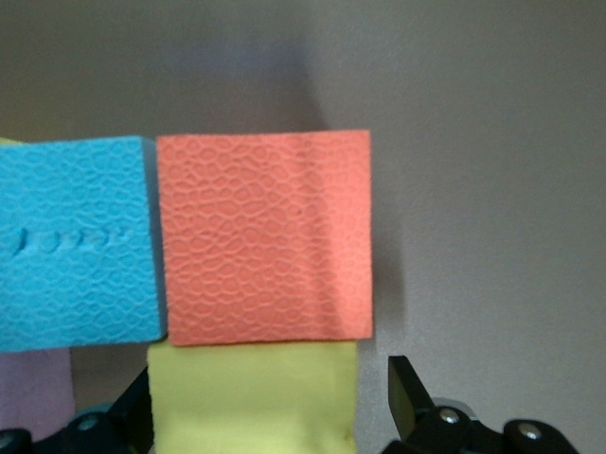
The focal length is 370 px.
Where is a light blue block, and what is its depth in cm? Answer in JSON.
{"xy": [76, 246], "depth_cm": 10.1}
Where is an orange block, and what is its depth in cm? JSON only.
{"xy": [265, 236], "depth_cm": 10.3}
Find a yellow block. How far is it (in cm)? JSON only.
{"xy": [251, 392], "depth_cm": 10.7}
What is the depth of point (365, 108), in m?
0.16
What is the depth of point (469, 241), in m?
0.17
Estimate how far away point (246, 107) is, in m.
0.16
